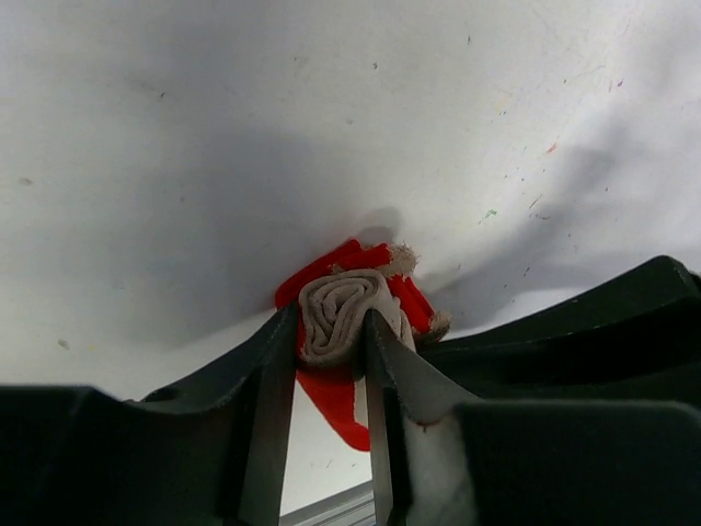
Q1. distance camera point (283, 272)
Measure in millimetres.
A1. Its depth is about 151 millimetres.

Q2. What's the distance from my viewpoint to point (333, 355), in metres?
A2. Approximately 0.137 metres.

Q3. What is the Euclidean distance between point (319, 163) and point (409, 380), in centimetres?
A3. I get 7.6 centimetres.

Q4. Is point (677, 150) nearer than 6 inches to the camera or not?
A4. No.

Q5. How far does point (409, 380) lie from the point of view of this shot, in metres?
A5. 0.084 metres or so.

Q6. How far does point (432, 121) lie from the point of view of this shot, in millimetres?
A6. About 146 millimetres.

